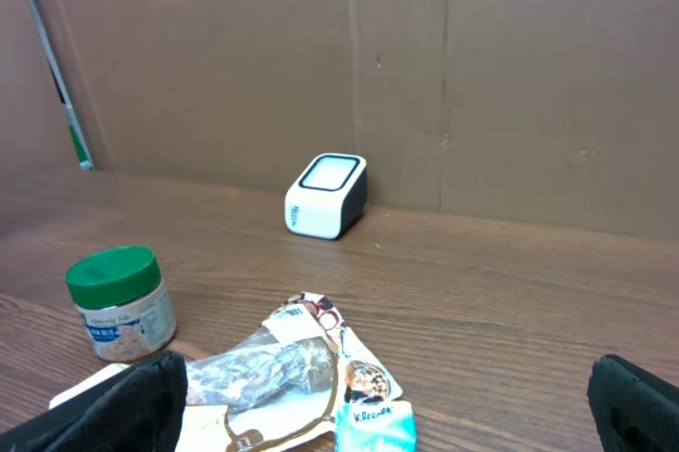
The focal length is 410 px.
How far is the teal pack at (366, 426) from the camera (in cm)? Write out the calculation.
True size ~ 5.1 cm
Edges: (336, 426), (414, 426)
Apparent size = 414 - 336 = 78 px
Depth = focal length * true size / apparent size = 410 * 5.1 / 78 = 26.8 cm
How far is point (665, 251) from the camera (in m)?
0.532
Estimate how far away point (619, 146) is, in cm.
53.5
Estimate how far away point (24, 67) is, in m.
0.880
